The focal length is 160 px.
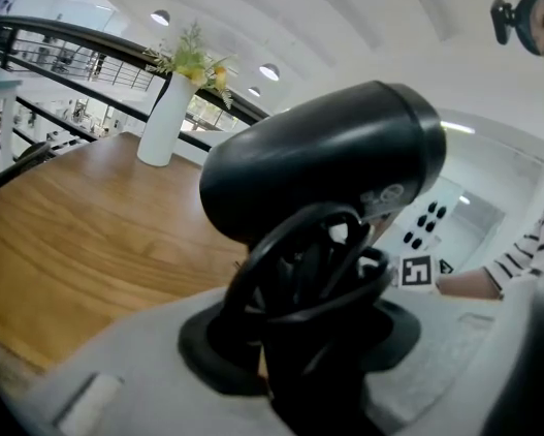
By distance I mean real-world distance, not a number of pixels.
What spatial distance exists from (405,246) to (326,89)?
12.734ft

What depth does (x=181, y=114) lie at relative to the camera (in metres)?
0.34

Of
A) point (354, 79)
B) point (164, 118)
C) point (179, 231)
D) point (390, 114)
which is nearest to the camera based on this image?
point (390, 114)

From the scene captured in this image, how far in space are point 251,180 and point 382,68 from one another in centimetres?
328.4

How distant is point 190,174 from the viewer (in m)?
0.45

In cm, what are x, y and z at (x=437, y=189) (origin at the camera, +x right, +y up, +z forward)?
(304.5, 46.3, 192.6)

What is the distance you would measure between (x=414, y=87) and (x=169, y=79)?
2462 millimetres

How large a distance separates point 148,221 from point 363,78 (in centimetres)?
345.2

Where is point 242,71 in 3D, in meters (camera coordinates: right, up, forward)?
(-1.169, 4.815, 3.947)

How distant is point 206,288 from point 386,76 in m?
3.06

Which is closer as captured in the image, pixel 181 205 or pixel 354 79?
pixel 181 205

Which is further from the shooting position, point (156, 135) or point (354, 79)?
point (354, 79)

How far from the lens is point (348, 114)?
64mm

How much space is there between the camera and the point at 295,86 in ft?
12.90

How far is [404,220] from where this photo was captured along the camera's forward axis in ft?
8.01

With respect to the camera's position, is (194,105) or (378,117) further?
(194,105)

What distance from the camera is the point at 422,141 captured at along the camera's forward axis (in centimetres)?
5.2

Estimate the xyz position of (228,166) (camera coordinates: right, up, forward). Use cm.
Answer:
(-2.7, 3.1, 9.2)

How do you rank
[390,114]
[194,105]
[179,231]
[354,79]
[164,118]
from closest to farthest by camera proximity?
[390,114] → [179,231] → [164,118] → [354,79] → [194,105]

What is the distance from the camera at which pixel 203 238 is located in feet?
0.94

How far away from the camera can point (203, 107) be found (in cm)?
432.5

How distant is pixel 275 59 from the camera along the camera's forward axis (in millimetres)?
3101
